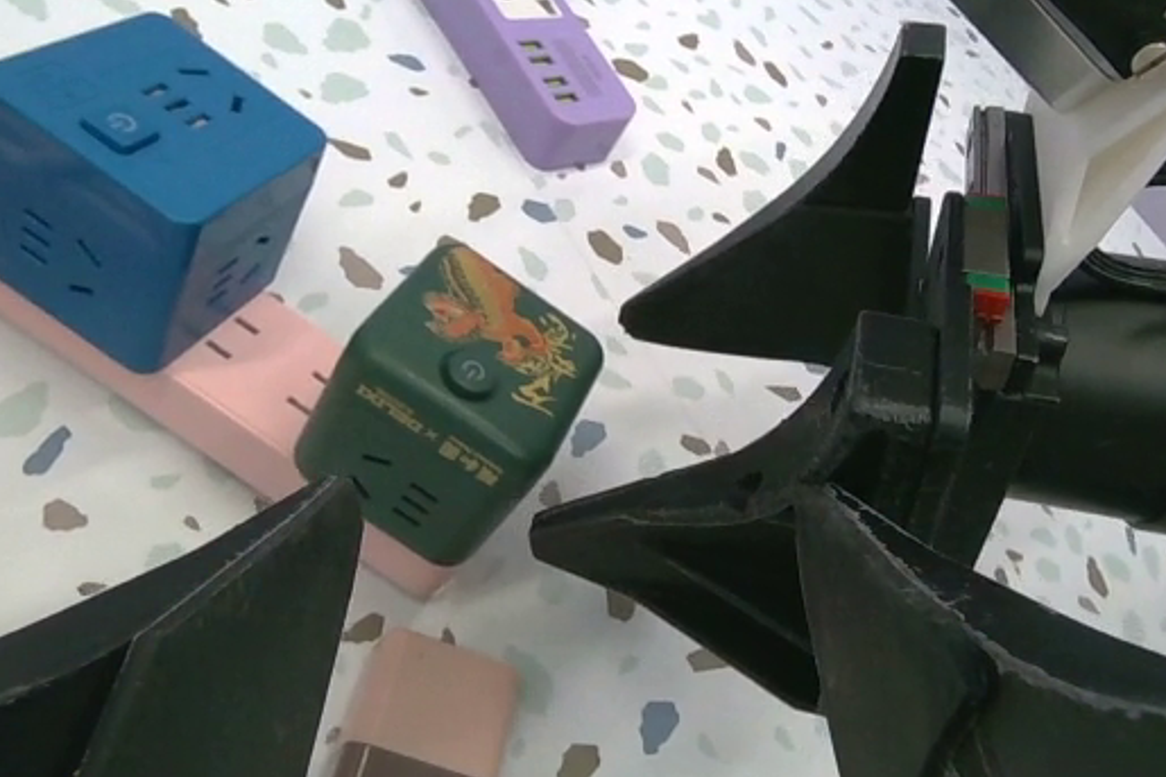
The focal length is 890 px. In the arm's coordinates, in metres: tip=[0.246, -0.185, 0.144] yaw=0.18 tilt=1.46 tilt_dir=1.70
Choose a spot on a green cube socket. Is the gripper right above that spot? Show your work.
Green cube socket: pixel (453, 397)
Spot straight below the gripper: (406, 668)
Gap right in the picture ≈ -0.011 m (measured parallel to the ground, though from here the point appears right of the landing spot)
Gap up in the picture ≈ 0.045 m
Picture right, in the arm's axes = (cos(yaw), sin(yaw)) = (cos(0.18), sin(0.18)) = (0.984, 0.179)
Picture up, in the arm's axes = (-sin(yaw), cos(yaw)) = (-0.179, 0.984)
Move = gap right · picture right + gap up · picture up = -0.011 · (0.984, 0.179) + 0.045 · (-0.179, 0.984) = (-0.019, 0.042) m
Target = tip + move = (0.246, -0.185) + (-0.019, 0.042) = (0.227, -0.143) m
Length of the move = √((-0.019)² + 0.042²) = 0.046 m
Lined up (within 0.02 m)? 0.046 ≥ 0.02, so no
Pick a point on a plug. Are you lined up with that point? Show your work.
Plug: pixel (141, 177)
Spot straight below the gripper: (406, 668)
Gap right in the picture ≈ -0.088 m
Gap up in the picture ≈ 0.080 m
Picture right, in the arm's axes = (cos(yaw), sin(yaw)) = (cos(0.18), sin(0.18)) = (0.984, 0.179)
Picture up, in the arm's axes = (-sin(yaw), cos(yaw)) = (-0.179, 0.984)
Move = gap right · picture right + gap up · picture up = -0.088 · (0.984, 0.179) + 0.080 · (-0.179, 0.984) = (-0.101, 0.063) m
Target = tip + move = (0.246, -0.185) + (-0.101, 0.063) = (0.145, -0.122) m
Length of the move = √((-0.101)² + 0.063²) = 0.119 m
Lined up (within 0.02 m)? 0.119 ≥ 0.02, so no
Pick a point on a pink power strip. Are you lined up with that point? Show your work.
Pink power strip: pixel (236, 397)
Spot straight below the gripper: (406, 668)
Gap right in the picture ≈ -0.058 m
Gap up in the picture ≈ 0.064 m
Picture right, in the arm's axes = (cos(yaw), sin(yaw)) = (cos(0.18), sin(0.18)) = (0.984, 0.179)
Picture up, in the arm's axes = (-sin(yaw), cos(yaw)) = (-0.179, 0.984)
Move = gap right · picture right + gap up · picture up = -0.058 · (0.984, 0.179) + 0.064 · (-0.179, 0.984) = (-0.069, 0.053) m
Target = tip + move = (0.246, -0.185) + (-0.069, 0.053) = (0.177, -0.132) m
Length of the move = √((-0.069)² + 0.053²) = 0.087 m
Lined up (within 0.02 m)? 0.087 ≥ 0.02, so no
